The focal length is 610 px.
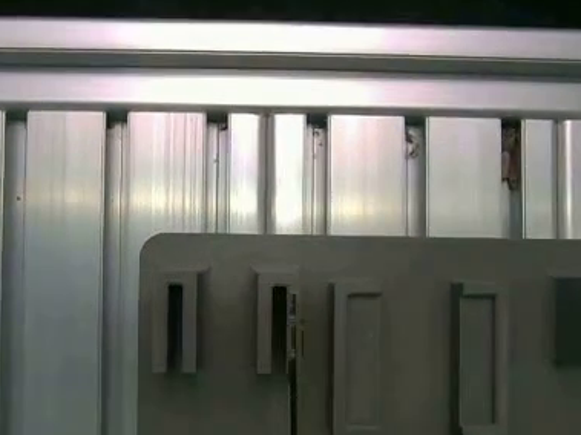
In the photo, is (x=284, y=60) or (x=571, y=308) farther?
(x=284, y=60)

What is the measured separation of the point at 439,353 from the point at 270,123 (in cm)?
11.2

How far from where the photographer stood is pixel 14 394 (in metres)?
0.229

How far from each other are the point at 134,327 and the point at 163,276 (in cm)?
3.9

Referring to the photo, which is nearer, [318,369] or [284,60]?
[318,369]

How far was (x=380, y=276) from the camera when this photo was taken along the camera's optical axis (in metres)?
0.235

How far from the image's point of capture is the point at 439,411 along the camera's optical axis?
231mm

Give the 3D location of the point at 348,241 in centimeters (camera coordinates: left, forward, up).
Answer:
(-2.2, 23.6, -0.9)

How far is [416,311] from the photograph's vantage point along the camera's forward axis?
234mm

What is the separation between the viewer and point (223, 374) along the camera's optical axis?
227mm

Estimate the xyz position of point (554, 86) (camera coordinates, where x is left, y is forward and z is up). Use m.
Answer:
(-0.108, 0.258, 0.053)

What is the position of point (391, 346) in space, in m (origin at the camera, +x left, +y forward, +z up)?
(-0.039, 0.232, -0.050)

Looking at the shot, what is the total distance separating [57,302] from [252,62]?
0.124 m

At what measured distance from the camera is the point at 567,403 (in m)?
0.236

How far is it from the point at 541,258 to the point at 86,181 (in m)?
0.182

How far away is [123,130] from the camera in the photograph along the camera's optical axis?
24.6 centimetres

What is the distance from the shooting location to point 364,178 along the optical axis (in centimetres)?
24.7

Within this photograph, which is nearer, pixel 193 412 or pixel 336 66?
pixel 193 412

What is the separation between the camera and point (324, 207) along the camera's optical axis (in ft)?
0.805

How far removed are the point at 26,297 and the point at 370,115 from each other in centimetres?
15.5

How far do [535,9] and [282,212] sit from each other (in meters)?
1.076
